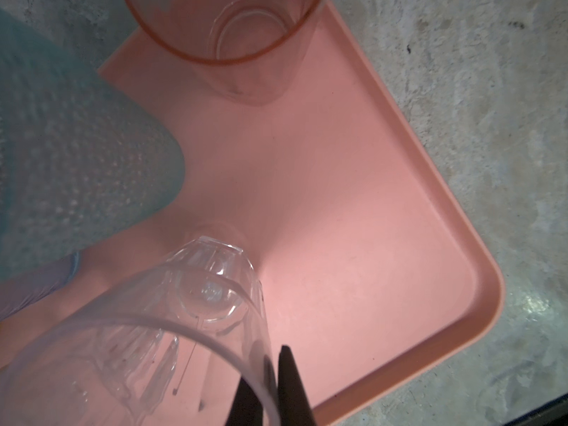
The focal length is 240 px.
Need depth of the spot at (358, 224) from the camera. Use cm. Digits only.
16.7
Determine whether the teal tumbler at (60, 147) is positioned farther from the camera than the tray at (373, 221).
No
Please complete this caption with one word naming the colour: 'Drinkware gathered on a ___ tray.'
Pink
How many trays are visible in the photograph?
One tray
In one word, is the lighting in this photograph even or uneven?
Uneven
